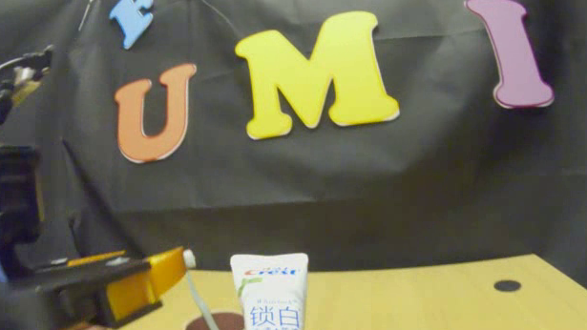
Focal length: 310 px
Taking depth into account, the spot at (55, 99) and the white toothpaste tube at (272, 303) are 1542 mm apart.
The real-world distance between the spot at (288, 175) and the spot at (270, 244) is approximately 184 mm.
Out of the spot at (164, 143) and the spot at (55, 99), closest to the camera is the spot at (164, 143).
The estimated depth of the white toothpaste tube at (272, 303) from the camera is 128 mm.
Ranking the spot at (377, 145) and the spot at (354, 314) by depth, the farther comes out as the spot at (377, 145).
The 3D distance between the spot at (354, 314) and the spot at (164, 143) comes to 699 mm.
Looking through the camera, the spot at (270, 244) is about 673 mm away.
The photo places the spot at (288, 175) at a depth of 670 mm.
